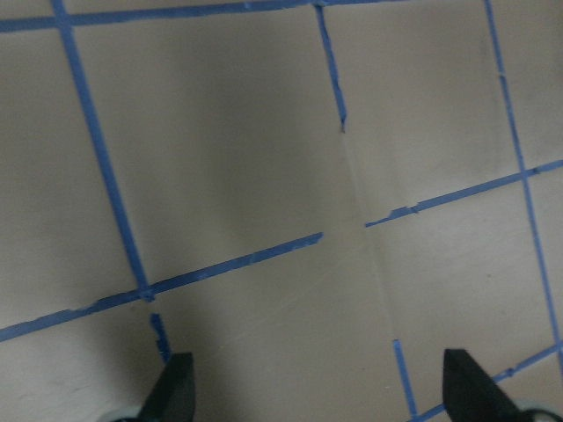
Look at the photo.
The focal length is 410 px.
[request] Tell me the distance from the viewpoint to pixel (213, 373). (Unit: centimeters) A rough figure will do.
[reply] 40 cm.
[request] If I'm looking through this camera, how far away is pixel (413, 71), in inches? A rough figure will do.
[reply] 19 in.
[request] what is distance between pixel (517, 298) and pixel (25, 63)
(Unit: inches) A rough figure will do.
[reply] 24 in.
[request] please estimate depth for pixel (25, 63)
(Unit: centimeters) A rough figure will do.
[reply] 33 cm.
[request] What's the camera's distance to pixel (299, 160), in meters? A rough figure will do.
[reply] 0.42 m.
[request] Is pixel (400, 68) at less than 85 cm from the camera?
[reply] Yes.
